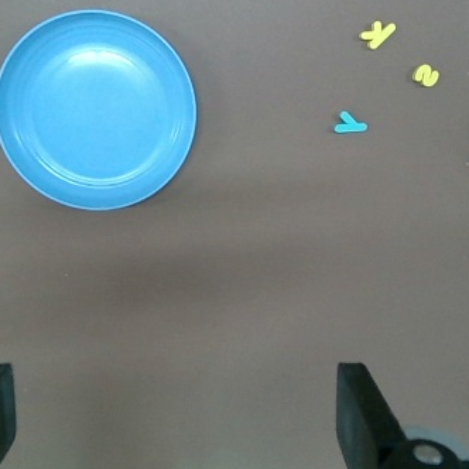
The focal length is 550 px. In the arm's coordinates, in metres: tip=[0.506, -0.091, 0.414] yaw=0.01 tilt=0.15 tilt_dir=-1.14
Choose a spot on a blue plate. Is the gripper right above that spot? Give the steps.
Blue plate: at (92, 92)
Going straight down, the gripper lands at: (176, 141)
Error right in the image ≈ -0.084 m
Error up in the image ≈ 0.050 m
Image right, in the arm's axes = (cos(yaw), sin(yaw)) = (cos(0.01), sin(0.01)) = (1.000, 0.010)
Image up, in the arm's axes = (-sin(yaw), cos(yaw)) = (-0.010, 1.000)
Move = error right · image right + error up · image up = -0.084 · (1.000, 0.010) + 0.050 · (-0.010, 1.000) = (-0.085, 0.049) m
New position = tip + move = (0.506, -0.091) + (-0.085, 0.049) = (0.421, -0.042) m
Distance to move = √((-0.085)² + 0.049²) = 0.098 m
Lined up (within 0.02 m)? 0.098 ≥ 0.02, so no
